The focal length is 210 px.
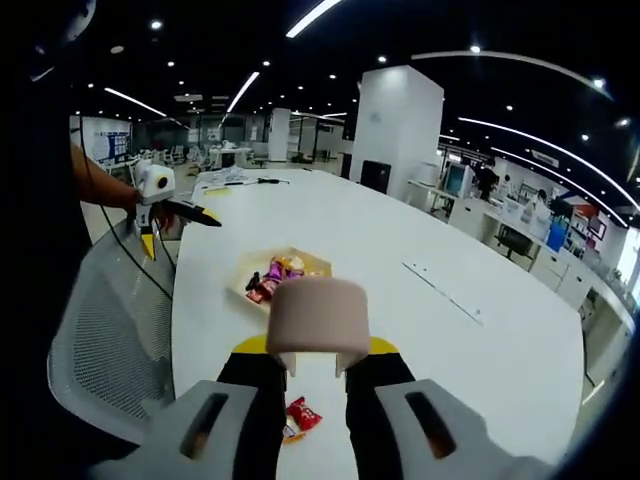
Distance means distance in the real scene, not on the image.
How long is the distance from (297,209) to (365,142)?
9.437 ft

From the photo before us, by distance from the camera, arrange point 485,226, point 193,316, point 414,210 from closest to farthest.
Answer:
point 193,316, point 414,210, point 485,226

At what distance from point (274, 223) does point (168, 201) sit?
397mm

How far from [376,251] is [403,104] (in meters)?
2.87

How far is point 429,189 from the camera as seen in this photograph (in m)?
2.31

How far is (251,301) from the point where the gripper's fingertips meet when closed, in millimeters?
246

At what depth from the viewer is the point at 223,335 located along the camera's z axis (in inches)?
11.54

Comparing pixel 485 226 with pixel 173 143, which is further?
pixel 173 143

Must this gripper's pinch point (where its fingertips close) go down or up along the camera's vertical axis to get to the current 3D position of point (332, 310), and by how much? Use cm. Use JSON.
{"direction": "up", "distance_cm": 3.6}

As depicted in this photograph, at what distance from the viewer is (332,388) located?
23.7 centimetres

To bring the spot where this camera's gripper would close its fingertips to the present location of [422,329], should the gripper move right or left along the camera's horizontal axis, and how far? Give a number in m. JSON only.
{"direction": "right", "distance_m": 0.190}

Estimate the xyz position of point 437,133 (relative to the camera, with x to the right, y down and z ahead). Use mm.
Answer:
(2065, -1878, 2857)

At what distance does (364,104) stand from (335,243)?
3.43 m

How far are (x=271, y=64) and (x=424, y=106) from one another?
3.00m

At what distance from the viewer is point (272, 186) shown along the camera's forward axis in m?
1.21

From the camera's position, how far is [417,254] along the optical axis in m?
0.63

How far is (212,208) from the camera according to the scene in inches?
31.04

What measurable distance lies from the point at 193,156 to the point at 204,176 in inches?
214.64

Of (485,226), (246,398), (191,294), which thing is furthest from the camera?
(485,226)

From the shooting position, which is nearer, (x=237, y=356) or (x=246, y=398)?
(x=246, y=398)

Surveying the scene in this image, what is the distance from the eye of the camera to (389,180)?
291.1cm

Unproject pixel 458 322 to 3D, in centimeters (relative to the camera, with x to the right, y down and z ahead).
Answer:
(30.4, 17.3, 35.8)

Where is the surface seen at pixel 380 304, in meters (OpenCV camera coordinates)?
(0.129, 0.127, 0.407)

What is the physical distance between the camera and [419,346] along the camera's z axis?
0.31m

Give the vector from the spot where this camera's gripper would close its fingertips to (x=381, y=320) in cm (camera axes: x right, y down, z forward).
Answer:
(10.9, 9.1, 23.7)

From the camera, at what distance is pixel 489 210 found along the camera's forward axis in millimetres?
1749
